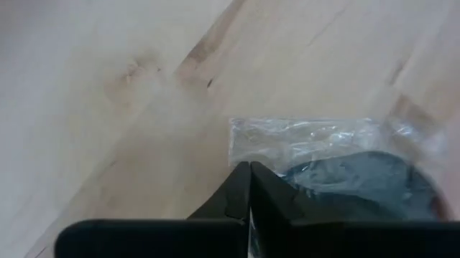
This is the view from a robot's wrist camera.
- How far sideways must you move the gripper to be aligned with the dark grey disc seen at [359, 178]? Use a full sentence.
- The left-right offset of the dark grey disc seen at [359, 178] with respect to the end effector is 5.4 centimeters to the right.
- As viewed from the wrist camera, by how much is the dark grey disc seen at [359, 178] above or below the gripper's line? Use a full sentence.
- The TCP, moving up or down in the tool frame to center on the dark grey disc seen at [359, 178], needs to go 0.7 centimeters down.
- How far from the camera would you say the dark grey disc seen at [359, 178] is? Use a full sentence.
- From the lens, the dark grey disc seen at [359, 178] is about 11.6 centimeters away.
